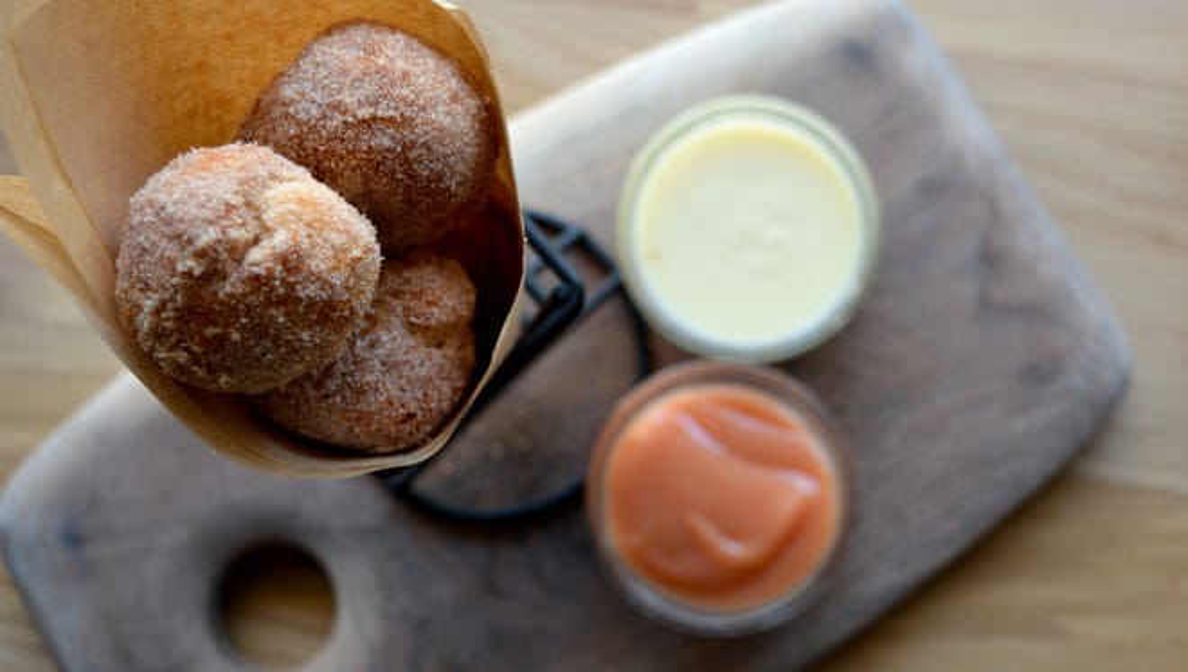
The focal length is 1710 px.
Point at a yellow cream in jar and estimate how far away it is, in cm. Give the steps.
Location: (747, 229)
Edges: (729, 357), (765, 98)
Size in the image = sqrt((765 - 729)^2 + (357 - 98)^2) = 261 px
Actual size: about 6.6 cm
Depth = focal length * actual size / size in the image = 1710 * 6.6 / 261 = 43.2 cm
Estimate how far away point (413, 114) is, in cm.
31.1
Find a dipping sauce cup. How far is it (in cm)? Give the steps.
Location: (717, 498)
Edges: (717, 364), (720, 635)
Size in the image = sqrt((720 - 717)^2 + (635 - 364)^2) = 271 px
Actual size: about 6.7 cm
Depth = focal length * actual size / size in the image = 1710 * 6.7 / 271 = 42.3 cm
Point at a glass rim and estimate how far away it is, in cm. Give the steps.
Location: (665, 600)
Edges: (697, 633), (740, 366)
Size in the image = sqrt((740 - 697)^2 + (633 - 366)^2) = 270 px
Actual size: about 6.7 cm
Depth = focal length * actual size / size in the image = 1710 * 6.7 / 270 = 42.4 cm
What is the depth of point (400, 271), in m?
0.323
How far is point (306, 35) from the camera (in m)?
0.324
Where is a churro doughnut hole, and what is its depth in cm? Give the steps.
Location: (242, 269)
Edges: (116, 260), (377, 281)
Size in the image = sqrt((377 - 116)^2 + (281 - 260)^2) = 262 px
Actual size: about 4.5 cm
Depth = focal length * actual size / size in the image = 1710 * 4.5 / 262 = 29.4 cm
